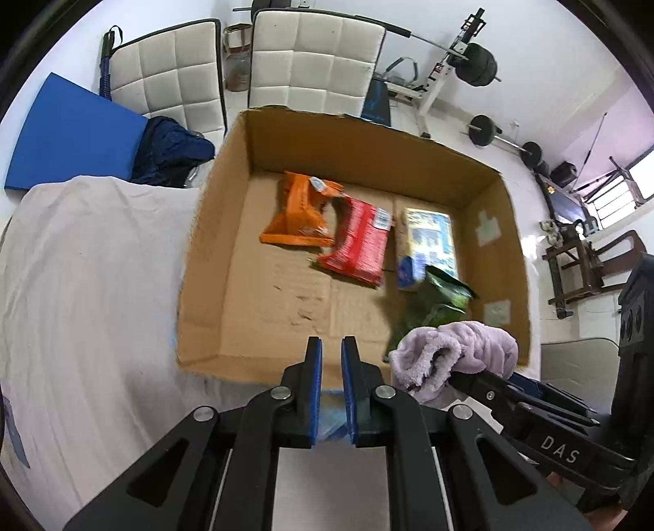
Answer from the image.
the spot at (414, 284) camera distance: 26.5 centimeters.
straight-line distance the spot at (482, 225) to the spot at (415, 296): 16.2 centimeters.
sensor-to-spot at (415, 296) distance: 26.1 centimeters.
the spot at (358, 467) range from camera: 23.8 centimeters.
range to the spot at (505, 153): 174.0 centimeters.
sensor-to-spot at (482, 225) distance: 30.4 centimeters.
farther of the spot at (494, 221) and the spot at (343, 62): The spot at (343, 62).
